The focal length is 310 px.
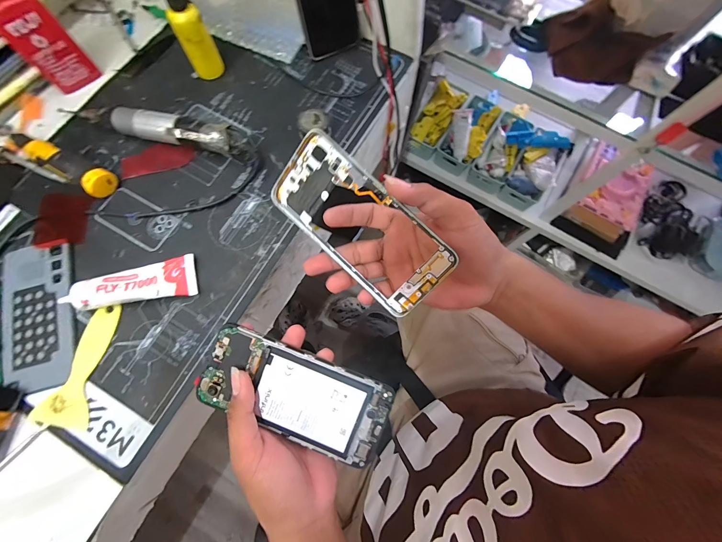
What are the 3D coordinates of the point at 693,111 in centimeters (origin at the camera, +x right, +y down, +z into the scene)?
(54.4, -26.1, 50.5)

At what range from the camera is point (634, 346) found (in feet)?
0.973

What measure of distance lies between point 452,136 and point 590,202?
42.6 cm

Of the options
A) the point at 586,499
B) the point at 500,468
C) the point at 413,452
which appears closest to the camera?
the point at 586,499

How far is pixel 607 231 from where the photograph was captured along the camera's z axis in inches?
33.92

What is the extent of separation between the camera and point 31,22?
0.335 m

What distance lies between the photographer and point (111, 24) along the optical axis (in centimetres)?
43.3

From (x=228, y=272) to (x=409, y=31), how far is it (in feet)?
1.251

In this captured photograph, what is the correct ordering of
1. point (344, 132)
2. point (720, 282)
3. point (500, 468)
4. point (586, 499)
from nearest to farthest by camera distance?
point (586, 499)
point (500, 468)
point (344, 132)
point (720, 282)

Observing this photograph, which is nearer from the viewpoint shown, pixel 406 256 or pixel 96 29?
pixel 406 256

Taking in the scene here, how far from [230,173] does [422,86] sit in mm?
497

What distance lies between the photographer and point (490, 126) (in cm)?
90.4

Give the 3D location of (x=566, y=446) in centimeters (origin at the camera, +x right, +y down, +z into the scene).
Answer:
(13.7, 11.7, 20.5)

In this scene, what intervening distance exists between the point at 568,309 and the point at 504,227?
92.3cm

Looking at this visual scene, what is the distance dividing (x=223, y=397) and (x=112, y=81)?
17.25 inches

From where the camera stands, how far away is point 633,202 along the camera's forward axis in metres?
0.862

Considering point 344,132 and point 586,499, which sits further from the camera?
point 344,132

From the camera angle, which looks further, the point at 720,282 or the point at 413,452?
the point at 720,282

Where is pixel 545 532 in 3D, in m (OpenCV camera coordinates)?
(0.105, 0.149, 0.175)

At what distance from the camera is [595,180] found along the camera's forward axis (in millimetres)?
917

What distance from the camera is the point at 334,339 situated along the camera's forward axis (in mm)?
1064

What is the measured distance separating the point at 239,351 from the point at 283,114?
1.002ft

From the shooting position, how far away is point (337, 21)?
44.8cm
